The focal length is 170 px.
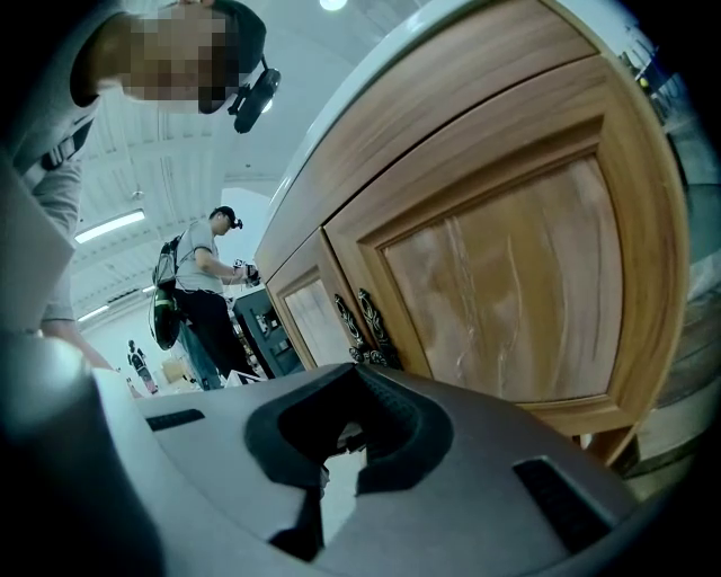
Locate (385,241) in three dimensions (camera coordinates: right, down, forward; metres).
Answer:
(0.024, -0.036, 0.144)

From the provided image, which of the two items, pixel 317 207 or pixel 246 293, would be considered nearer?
pixel 317 207

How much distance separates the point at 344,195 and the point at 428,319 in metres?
0.14

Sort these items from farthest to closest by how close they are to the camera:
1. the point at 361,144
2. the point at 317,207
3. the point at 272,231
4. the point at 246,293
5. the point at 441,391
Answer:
the point at 246,293, the point at 272,231, the point at 317,207, the point at 361,144, the point at 441,391

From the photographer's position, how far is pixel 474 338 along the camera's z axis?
0.396 ft

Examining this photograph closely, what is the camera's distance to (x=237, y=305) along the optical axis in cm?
87.4

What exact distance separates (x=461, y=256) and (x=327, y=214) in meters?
0.13

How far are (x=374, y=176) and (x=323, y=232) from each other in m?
0.09

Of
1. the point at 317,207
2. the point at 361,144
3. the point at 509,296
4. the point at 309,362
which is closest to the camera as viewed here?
the point at 509,296

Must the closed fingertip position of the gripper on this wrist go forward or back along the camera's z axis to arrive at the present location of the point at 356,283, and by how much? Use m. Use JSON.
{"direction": "forward", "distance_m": 0.073}

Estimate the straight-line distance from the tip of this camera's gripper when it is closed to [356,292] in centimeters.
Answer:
8.9

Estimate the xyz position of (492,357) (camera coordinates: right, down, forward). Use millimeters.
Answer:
(112, 63, 114)

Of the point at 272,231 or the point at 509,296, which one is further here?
the point at 272,231

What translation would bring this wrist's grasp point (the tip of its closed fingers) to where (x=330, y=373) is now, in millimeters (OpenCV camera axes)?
(-8, -2, -18)

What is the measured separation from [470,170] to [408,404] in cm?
13.1

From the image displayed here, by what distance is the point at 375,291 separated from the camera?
0.544 ft

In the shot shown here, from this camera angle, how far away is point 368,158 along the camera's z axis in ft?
0.39

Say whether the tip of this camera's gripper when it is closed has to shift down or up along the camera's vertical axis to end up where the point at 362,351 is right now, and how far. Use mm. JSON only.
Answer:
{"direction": "down", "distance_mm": 30}

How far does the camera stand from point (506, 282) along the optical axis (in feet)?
0.31

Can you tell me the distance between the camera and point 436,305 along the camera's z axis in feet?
0.45

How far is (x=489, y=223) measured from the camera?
0.09m

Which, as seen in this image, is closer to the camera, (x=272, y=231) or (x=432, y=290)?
(x=432, y=290)

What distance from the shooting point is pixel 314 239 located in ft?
0.65

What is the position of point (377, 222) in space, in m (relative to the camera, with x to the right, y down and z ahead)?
(0.017, -0.051, 0.137)

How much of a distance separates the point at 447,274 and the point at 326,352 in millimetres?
265

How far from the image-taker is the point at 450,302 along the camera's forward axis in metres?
0.13

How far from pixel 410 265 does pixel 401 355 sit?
99 millimetres
